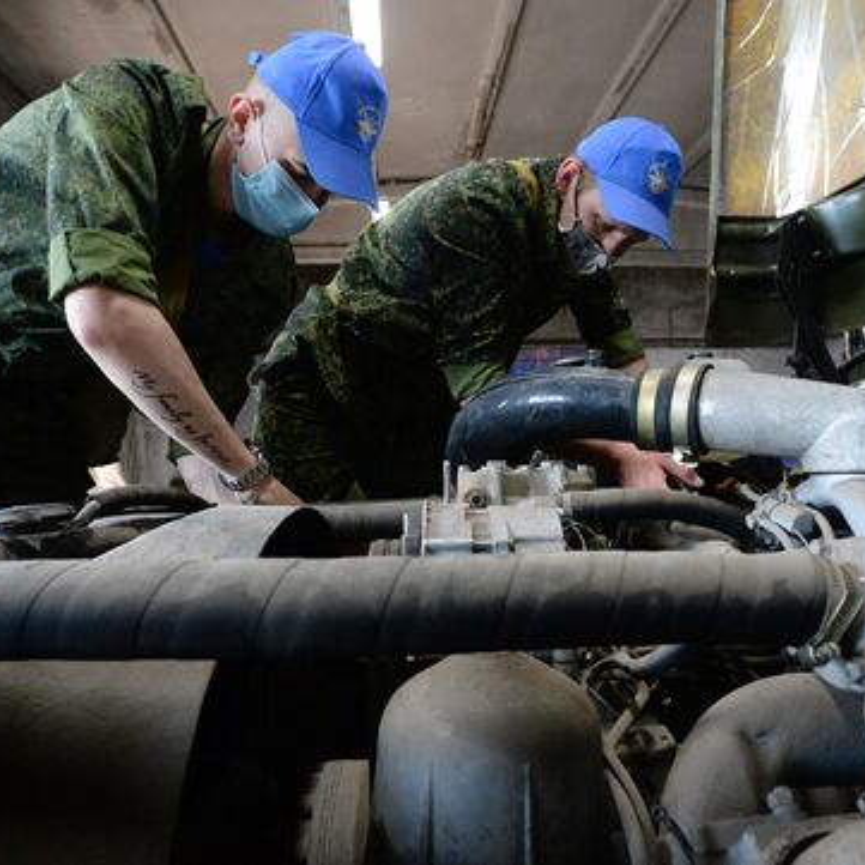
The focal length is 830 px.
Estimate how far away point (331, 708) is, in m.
0.803
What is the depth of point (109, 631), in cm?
49.6
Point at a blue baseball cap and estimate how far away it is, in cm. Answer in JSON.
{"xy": [331, 106], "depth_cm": 117.4}
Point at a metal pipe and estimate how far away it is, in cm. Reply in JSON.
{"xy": [298, 607], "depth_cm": 49.6}
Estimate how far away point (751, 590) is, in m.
0.509
